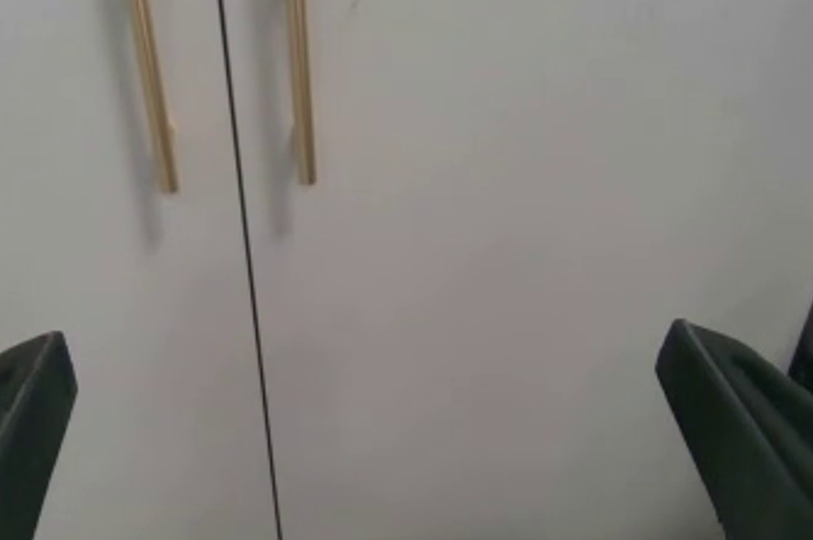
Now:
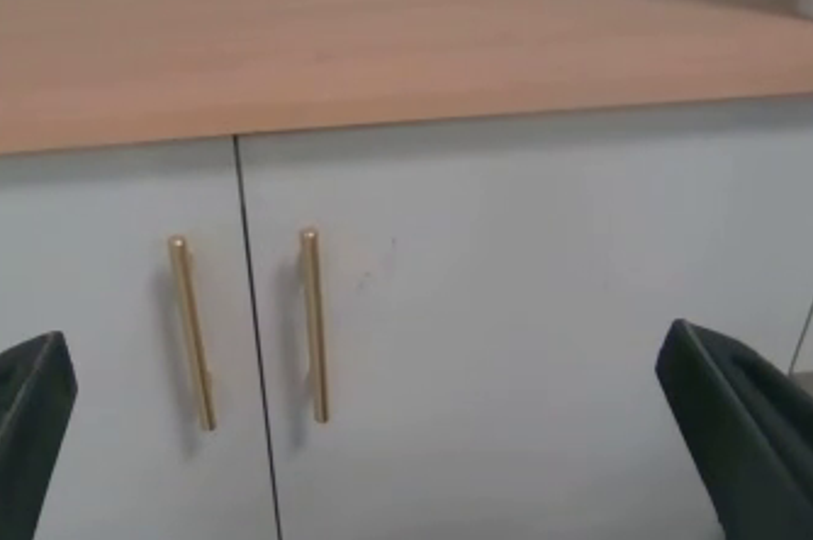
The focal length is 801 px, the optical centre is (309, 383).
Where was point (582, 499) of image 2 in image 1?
[615, 323]
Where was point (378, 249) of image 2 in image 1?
out of view
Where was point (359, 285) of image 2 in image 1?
[351, 3]
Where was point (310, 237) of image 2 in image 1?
out of view
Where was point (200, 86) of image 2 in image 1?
out of view
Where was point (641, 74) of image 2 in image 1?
out of view
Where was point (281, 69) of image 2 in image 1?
out of view
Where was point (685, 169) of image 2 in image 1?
out of view
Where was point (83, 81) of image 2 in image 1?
out of view
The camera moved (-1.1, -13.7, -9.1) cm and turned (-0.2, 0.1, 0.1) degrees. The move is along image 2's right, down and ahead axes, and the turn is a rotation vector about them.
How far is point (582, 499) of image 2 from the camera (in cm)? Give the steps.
In image 1: (615, 323)
Lens distortion: small
Without the rotation = (615, 323) rotated by (0.2, -0.1, -0.1) degrees = (613, 320)
Disparity in y = 320 − 499 = -179 px
Pixels from centre = 320 − 383 = -63 px
Depth = (focal length × move down − pixels from centre × move ahead) ÷ disparity = (801 × (-13.7) − (-63) × (-9.1)) ÷ (-179) = (-10973.7 − 573.3) ÷ (-179) = -11547 ÷ (-179) = 64.5 cm
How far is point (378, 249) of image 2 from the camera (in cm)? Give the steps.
In image 1: out of view, so can't triangulate
Estimated depth ≈ 48.7 cm
